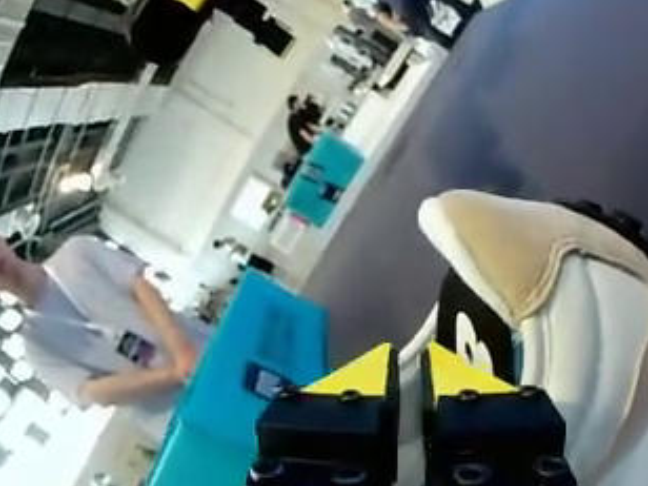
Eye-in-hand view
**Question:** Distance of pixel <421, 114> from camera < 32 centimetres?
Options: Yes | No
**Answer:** No

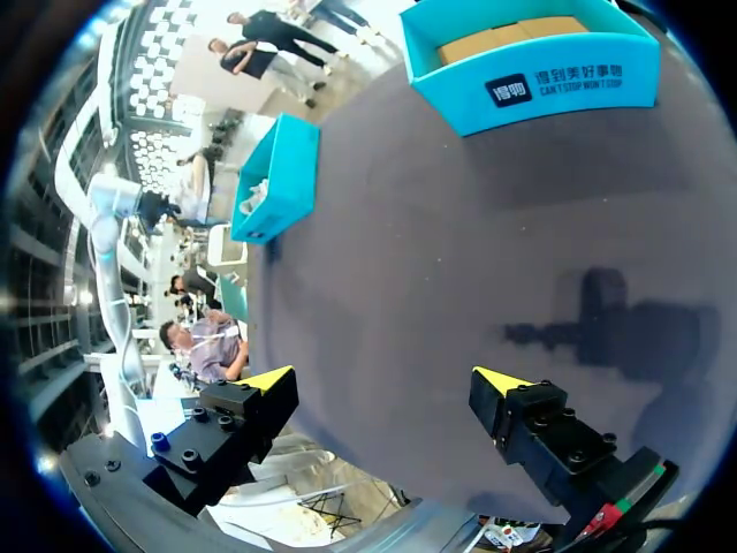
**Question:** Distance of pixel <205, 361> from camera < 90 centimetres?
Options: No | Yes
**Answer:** No

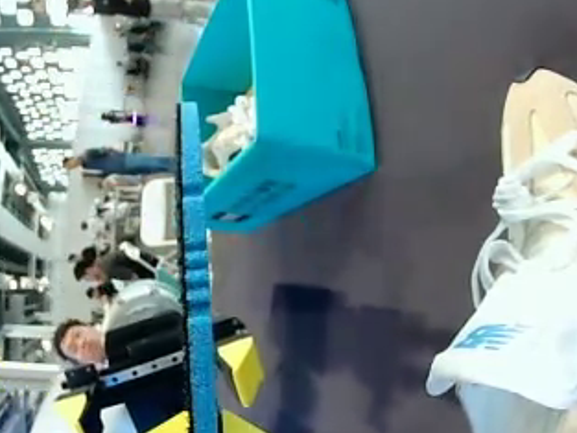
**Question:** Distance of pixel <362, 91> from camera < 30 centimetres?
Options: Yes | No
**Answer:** No

